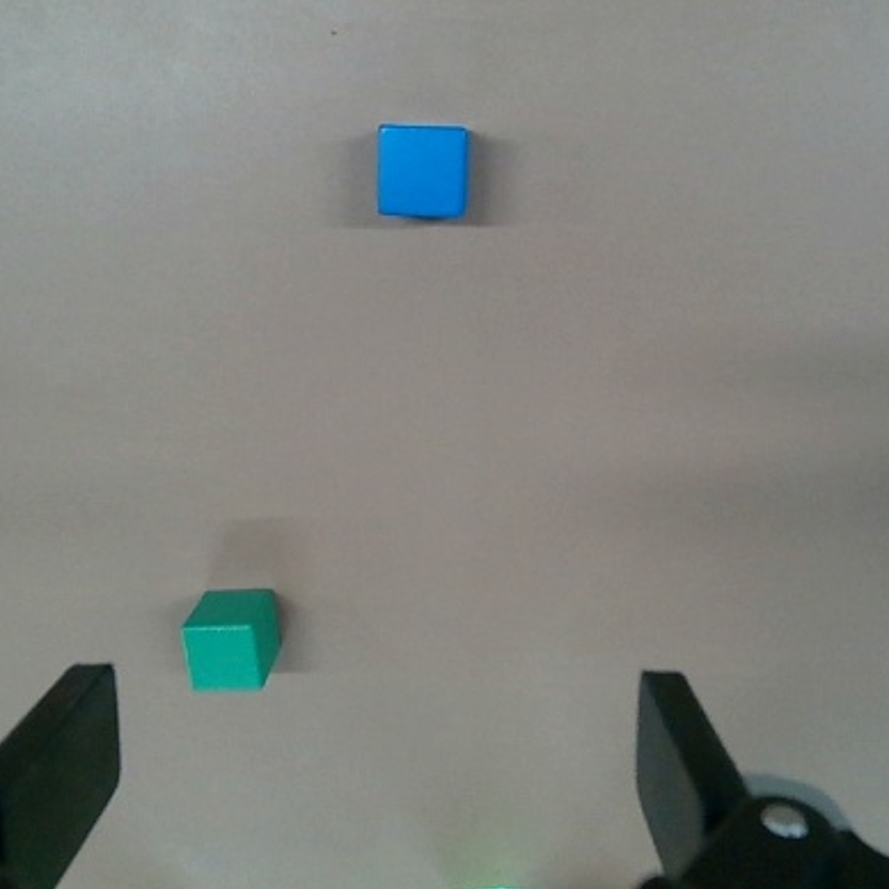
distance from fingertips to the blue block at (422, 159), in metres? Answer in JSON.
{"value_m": 0.377}
